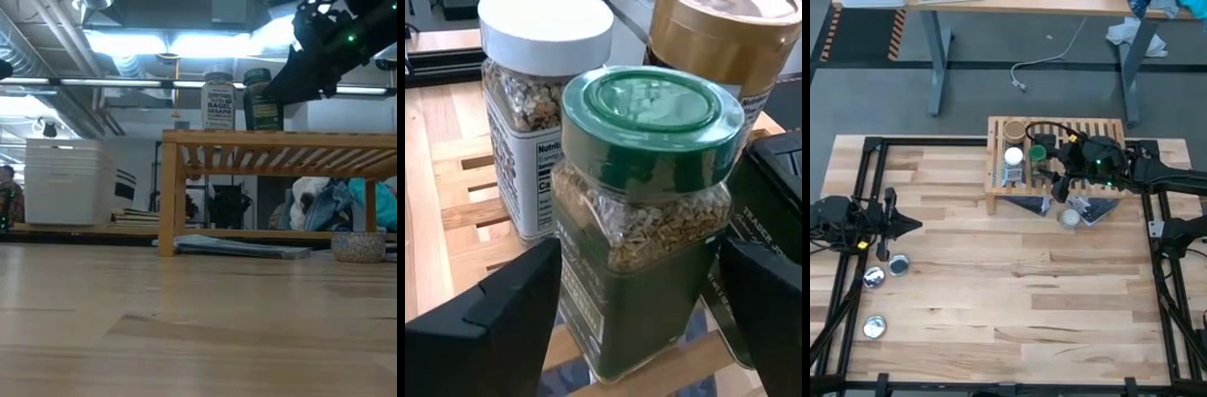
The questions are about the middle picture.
**As seen by the hand camera, should the hand move up or down to line up on the green-lidded jar at (641, 221)?**
up

**teleop check: sideways distance from claw to the white-capped jar at (536, 110)? Roughly is fine. Say it as you would aloud.**
left by three centimetres

**Given the gripper's current pointing direction, how far ahead of the fingertips is the white-capped jar at (536, 110)? Roughly is fine. Say it as you would aloud.**
three centimetres

